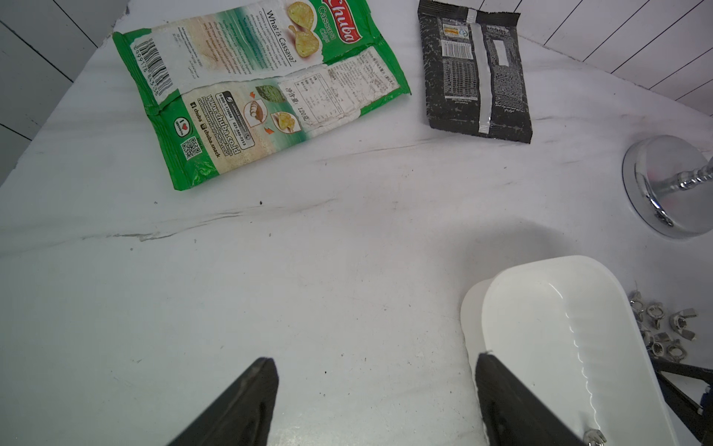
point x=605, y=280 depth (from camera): 25 cm
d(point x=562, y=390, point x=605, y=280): 13 cm
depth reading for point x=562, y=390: 28 cm
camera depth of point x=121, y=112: 26 cm
